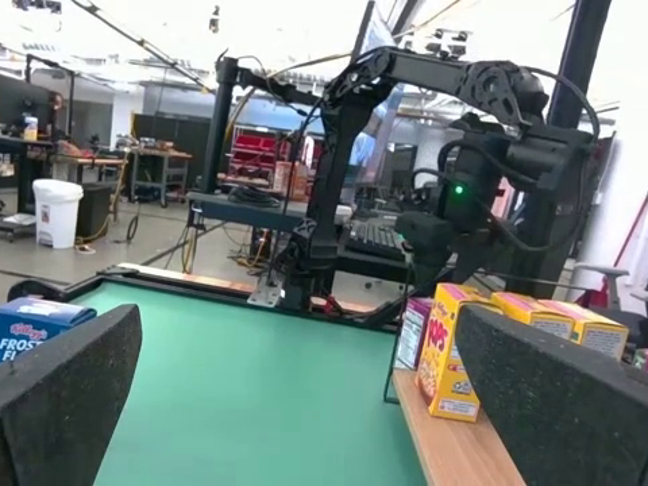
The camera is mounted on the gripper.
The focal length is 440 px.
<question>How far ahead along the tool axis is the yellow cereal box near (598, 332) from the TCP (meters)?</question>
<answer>0.260 m</answer>
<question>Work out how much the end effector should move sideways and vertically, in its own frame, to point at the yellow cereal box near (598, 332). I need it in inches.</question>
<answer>12.1 in right; 6.2 in down</answer>
